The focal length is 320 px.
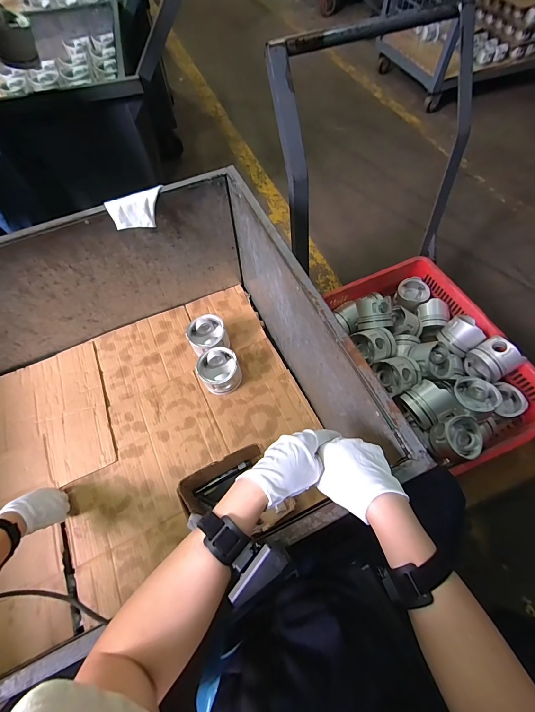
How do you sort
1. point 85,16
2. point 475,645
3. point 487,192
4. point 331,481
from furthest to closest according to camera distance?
point 487,192, point 85,16, point 331,481, point 475,645

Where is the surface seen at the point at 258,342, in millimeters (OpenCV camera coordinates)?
(-26, -40, 950)

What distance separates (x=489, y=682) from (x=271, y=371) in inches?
27.28

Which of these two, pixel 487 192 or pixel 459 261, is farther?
pixel 487 192

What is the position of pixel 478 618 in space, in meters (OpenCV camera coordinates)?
(0.200, 0.249, 0.306)

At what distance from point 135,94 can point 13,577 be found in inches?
51.95

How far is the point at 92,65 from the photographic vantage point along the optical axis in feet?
4.006

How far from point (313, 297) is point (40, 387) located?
0.825 metres

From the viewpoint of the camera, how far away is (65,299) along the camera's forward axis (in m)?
0.818

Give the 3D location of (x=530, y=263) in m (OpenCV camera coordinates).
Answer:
(1.218, -0.432, 1.498)

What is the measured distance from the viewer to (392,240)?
5.092ft

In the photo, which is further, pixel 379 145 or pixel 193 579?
pixel 379 145

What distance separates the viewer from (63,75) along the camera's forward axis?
119.0cm

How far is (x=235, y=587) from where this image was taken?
33.8 centimetres

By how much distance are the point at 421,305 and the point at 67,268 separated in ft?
3.366

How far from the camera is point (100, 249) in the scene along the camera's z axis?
75.3 centimetres

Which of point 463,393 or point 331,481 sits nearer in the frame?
point 331,481

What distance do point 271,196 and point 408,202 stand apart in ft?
2.329

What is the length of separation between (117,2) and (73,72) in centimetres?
37.3

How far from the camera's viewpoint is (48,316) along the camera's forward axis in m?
0.846

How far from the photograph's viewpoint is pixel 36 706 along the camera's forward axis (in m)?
0.185

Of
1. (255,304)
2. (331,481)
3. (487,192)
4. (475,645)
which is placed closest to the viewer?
(475,645)

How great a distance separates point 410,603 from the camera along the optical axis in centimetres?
31.6
